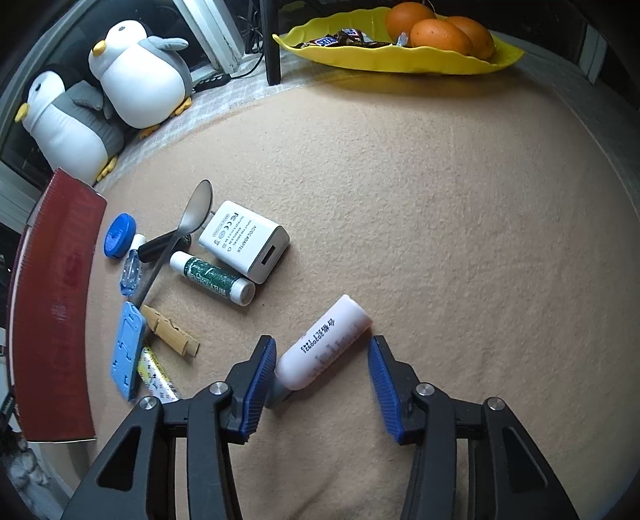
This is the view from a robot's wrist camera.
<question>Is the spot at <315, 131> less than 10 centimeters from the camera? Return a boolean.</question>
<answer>False</answer>
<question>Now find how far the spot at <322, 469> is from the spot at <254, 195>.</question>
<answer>19.5 centimeters.</answer>
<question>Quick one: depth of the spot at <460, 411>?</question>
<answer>6.8 centimeters.</answer>
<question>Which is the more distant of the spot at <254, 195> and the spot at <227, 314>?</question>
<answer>The spot at <254, 195>.</answer>
